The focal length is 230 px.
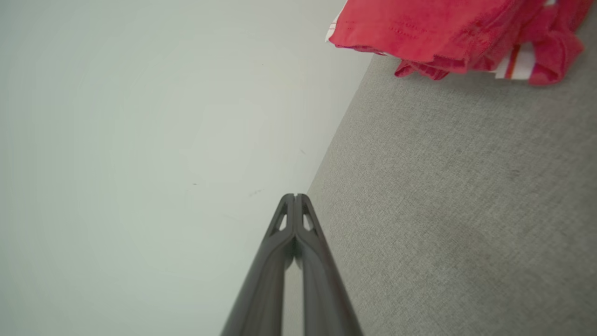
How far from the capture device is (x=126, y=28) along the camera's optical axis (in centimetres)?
46.0

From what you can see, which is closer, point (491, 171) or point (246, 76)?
point (491, 171)

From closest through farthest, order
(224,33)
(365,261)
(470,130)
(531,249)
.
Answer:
(531,249) → (470,130) → (365,261) → (224,33)

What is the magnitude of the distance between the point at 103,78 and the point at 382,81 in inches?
23.12

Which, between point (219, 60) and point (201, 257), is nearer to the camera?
point (219, 60)

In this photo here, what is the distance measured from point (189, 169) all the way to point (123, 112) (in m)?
0.19

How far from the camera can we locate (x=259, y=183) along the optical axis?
0.65m

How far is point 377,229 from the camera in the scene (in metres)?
0.22

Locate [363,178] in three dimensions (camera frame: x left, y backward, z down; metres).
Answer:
(-0.080, -0.274, -0.009)

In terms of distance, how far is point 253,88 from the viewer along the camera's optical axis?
54.4cm

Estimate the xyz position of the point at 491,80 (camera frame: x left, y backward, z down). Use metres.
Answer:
(-0.126, -0.143, -0.068)

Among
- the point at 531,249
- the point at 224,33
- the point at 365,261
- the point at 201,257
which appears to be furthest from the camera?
the point at 201,257

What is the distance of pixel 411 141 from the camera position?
20.6 centimetres

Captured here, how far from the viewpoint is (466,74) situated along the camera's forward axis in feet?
0.53

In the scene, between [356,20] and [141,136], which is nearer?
[356,20]

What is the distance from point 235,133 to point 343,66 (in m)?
0.31

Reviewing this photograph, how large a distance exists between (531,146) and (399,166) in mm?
101

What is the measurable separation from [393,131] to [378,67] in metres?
0.13

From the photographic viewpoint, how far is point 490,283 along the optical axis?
12.0 cm

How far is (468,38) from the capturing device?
111mm

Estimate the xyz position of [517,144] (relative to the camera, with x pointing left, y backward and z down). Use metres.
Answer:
(-0.123, -0.122, -0.022)

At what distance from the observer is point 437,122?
181 millimetres

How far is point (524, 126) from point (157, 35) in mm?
618
